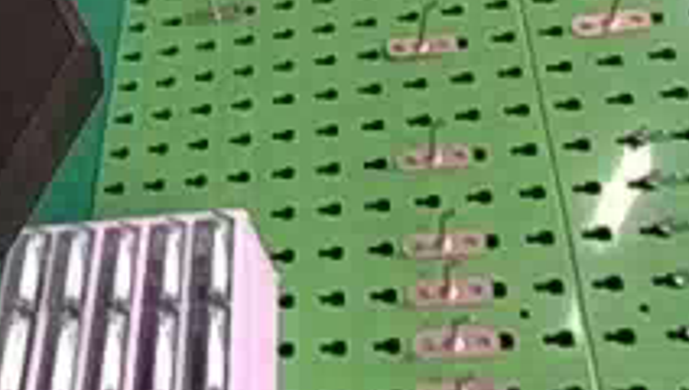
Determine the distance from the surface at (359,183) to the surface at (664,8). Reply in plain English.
The surface at (359,183) and the surface at (664,8) sit about 37.8 centimeters from each other.
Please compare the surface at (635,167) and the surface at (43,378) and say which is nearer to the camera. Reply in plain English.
When the surface at (635,167) and the surface at (43,378) are compared by distance to the camera, the closer is the surface at (43,378).
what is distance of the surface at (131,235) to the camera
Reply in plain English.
The distance from the camera to the surface at (131,235) comes out to 57.3 centimeters.
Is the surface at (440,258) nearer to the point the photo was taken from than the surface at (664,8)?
yes
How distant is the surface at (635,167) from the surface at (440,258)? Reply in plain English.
Going straight from the surface at (440,258) to the surface at (635,167) covers 20.6 centimeters.
